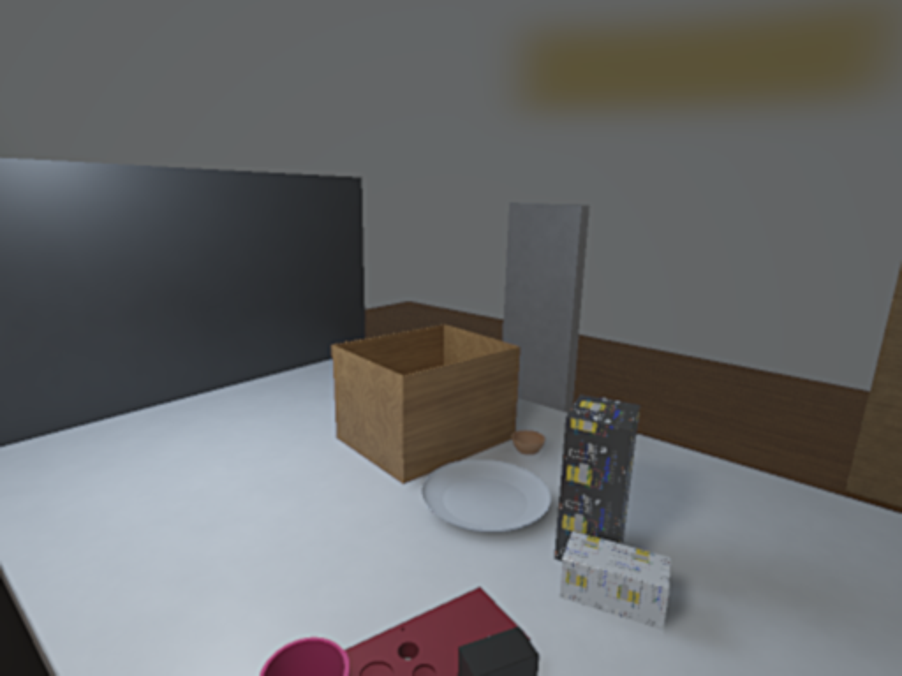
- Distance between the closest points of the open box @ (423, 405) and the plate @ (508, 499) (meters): 0.021 m
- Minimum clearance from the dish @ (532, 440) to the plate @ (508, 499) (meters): 0.071 m
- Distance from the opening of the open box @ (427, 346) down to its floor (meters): 0.197 m
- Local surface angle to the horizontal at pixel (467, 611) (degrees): 0°
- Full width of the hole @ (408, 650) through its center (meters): 0.023 m
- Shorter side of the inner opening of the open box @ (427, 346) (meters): 0.229 m
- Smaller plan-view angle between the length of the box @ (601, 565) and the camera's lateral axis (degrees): 24°
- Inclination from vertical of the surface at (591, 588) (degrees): 0°
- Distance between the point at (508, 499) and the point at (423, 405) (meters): 0.209 m
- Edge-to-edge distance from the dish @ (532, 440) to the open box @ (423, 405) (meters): 0.018 m
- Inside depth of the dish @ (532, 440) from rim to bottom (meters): 0.023 m
